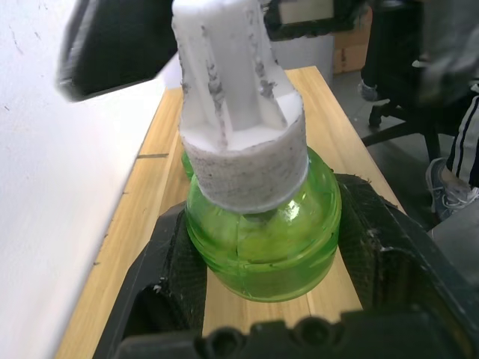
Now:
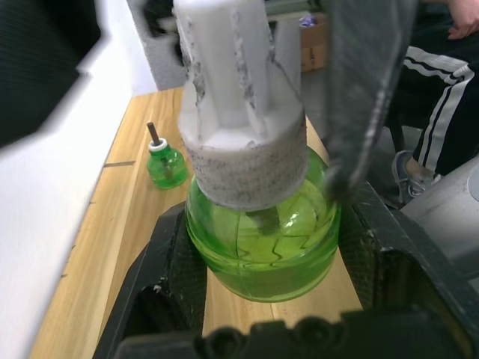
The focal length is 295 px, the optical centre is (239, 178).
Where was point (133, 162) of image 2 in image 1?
[166, 155]
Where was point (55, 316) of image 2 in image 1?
[88, 303]
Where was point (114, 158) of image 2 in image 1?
[148, 149]
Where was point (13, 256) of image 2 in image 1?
[50, 240]
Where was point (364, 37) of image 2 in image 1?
out of view
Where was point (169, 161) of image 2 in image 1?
hidden
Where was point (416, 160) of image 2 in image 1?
[450, 170]
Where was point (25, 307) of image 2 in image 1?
[59, 291]
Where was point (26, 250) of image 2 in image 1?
[61, 235]
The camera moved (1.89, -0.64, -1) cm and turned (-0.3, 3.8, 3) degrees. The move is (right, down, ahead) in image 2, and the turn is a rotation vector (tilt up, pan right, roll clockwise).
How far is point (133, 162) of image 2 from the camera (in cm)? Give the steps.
In image 1: (166, 155)
Lens distortion: small
Without the rotation = (166, 155) rotated by (0.3, -3.8, -3) degrees = (144, 157)
Shift in x = 144 - 133 = 11 px
Pixels from centre = 144 - 239 = -95 px
Depth = (focal length · move right - pixels from centre · move ahead) / shift = (295 · 1.89 - (-95) · (-1)) / 11 = (557.55 - 95) / 11 = 462.55 / 11 = 42.1 cm
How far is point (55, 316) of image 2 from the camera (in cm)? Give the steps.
In image 1: (88, 303)
Lens distortion: small
Without the rotation = (88, 303) rotated by (0.3, -3.8, -3) degrees = (70, 314)
Shift in x = 70 - 55 = 15 px
Pixels from centre = 70 - 239 = -169 px
Depth = (focal length · move right - pixels from centre · move ahead) / shift = (295 · 1.89 - (-169) · (-1)) / 15 = (557.55 - 169) / 15 = 388.55 / 15 = 25.9 cm
